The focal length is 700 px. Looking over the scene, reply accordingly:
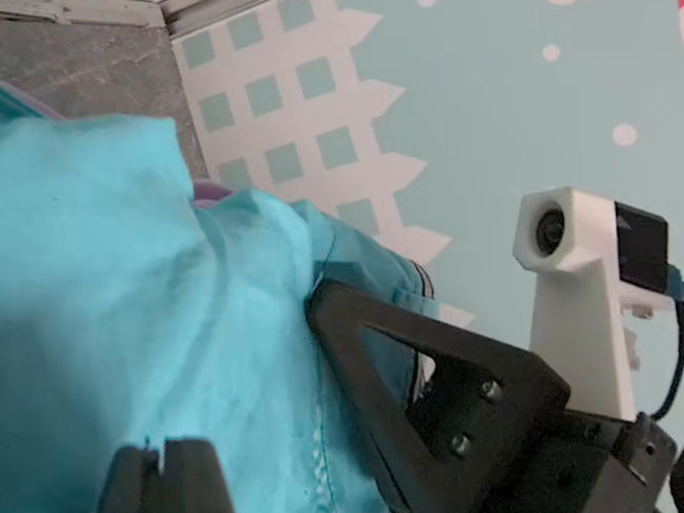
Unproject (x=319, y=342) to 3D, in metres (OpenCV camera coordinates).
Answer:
(-0.011, 0.029, 0.284)

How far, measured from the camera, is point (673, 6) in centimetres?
56.9

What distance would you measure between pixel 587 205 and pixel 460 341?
0.266ft

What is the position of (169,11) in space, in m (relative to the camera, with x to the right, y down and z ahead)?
(-0.155, -0.209, 0.609)

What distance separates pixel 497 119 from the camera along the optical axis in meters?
0.610

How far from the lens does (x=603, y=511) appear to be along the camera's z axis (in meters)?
0.279

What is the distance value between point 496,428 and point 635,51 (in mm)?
385

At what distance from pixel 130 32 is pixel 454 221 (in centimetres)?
30.6

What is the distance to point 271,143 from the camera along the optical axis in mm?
649

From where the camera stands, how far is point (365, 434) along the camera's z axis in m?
0.293

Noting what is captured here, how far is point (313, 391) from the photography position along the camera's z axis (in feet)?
0.885

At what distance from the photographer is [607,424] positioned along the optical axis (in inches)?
11.71

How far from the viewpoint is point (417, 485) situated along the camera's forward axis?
290 mm

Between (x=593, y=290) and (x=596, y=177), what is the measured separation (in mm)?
302

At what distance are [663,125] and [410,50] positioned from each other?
185 millimetres

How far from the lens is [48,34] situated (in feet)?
1.281

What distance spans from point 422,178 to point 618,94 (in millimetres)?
154

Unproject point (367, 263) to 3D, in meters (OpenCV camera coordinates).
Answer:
(0.008, 0.001, 0.318)
